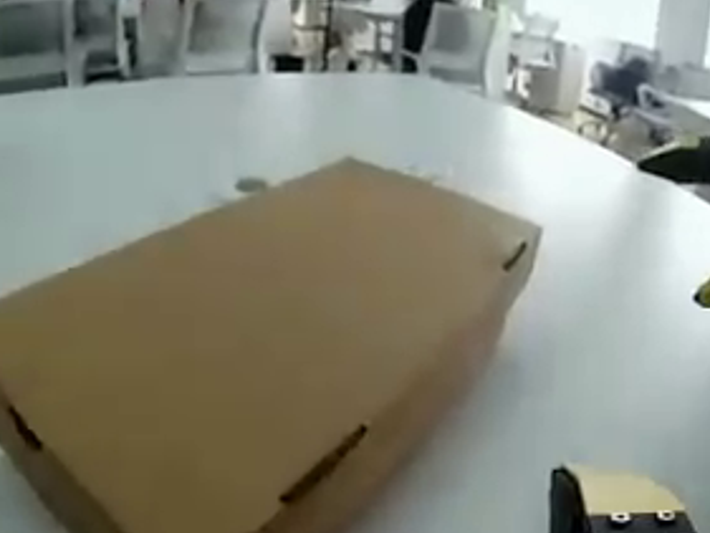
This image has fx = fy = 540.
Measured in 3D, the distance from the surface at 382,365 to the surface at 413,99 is 88.8 centimetres.
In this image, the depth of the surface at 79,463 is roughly 14.4 centimetres.
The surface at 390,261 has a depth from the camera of 28.0 centimetres.
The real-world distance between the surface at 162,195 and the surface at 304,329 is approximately 35.4 centimetres.
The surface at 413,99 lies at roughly 101.5 centimetres from the camera.
